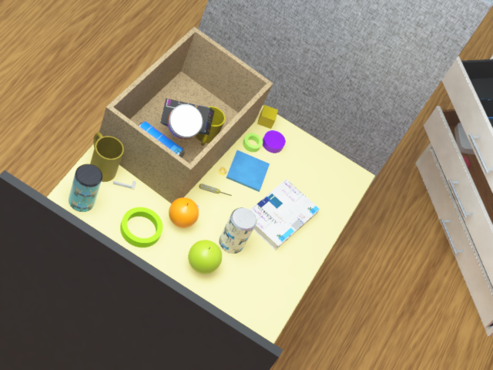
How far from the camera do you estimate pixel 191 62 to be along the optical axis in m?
2.895

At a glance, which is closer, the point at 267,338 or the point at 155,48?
the point at 267,338

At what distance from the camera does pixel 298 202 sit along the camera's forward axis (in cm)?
278.0

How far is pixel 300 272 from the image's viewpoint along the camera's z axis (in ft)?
8.830

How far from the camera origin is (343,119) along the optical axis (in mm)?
3114

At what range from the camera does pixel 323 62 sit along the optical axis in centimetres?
299.9

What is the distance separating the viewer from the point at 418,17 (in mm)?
2733

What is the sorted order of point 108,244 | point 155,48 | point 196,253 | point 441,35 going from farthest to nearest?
point 155,48, point 441,35, point 196,253, point 108,244

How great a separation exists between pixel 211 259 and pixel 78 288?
1.183 ft

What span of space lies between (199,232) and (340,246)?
101.2 centimetres

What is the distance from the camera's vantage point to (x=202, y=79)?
2.912m

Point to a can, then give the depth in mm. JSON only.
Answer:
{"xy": [85, 187], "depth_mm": 2517}

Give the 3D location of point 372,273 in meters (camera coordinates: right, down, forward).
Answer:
(0.421, 0.295, 3.559)

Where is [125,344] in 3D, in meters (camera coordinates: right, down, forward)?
(-0.275, 0.362, 2.413)

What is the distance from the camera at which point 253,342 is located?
7.024 ft

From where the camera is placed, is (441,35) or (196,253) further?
(441,35)

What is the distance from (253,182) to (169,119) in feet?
1.002

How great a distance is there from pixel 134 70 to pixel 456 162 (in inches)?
45.85
